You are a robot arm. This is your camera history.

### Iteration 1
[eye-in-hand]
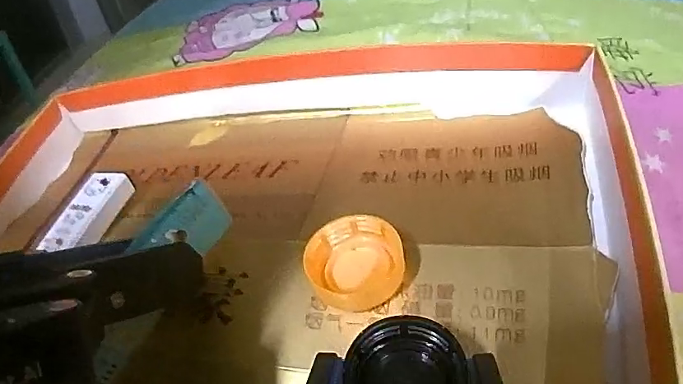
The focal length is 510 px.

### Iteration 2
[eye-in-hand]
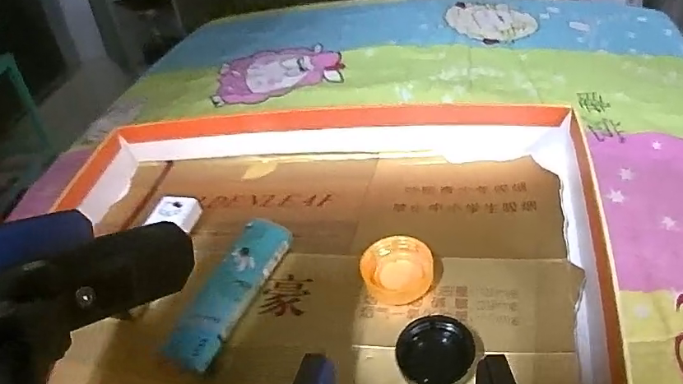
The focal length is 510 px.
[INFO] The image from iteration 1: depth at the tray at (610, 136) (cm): 17.0
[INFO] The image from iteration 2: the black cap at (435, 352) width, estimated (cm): 3.0
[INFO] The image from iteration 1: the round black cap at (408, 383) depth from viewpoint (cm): 11.7
